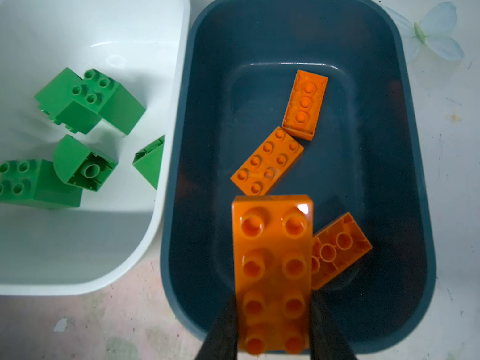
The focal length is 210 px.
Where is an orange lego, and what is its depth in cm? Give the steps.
Position in the image: (273, 221)
Endpoints: (234, 275), (311, 274)
Size in the image = √((311 − 234)² + (275 − 274)²) = 77 px
True size ≈ 3.0 cm
Depth = focal length × true size / size in the image = 210 × 3.0 / 77 = 8.2 cm
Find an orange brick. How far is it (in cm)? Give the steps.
Position in the image: (279, 152)
Endpoints: (254, 152), (281, 177)
Size in the image = √((281 − 254)² + (177 − 152)²) = 37 px
True size ≈ 3.3 cm
Depth = focal length × true size / size in the image = 210 × 3.3 / 37 = 18.7 cm
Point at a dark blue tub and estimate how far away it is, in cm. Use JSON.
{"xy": [260, 35], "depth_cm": 20.1}
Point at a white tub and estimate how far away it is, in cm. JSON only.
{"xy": [40, 252], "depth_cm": 17.8}
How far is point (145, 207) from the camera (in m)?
0.196
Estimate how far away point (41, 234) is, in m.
0.187
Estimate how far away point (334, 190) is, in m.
0.198
